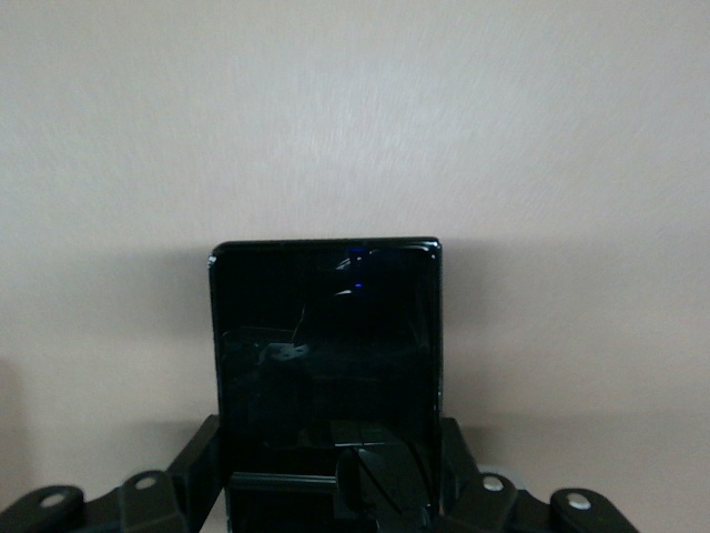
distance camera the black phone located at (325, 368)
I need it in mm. Roughly 126 mm.
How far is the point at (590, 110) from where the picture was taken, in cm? I'd estimate 13.6 cm.
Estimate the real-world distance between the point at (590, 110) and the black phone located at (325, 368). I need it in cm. ~11.6 cm
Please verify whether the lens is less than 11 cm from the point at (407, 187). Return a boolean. false
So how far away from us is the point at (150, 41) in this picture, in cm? Somewhere near 13.4 cm.
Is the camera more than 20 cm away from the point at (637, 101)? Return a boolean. false
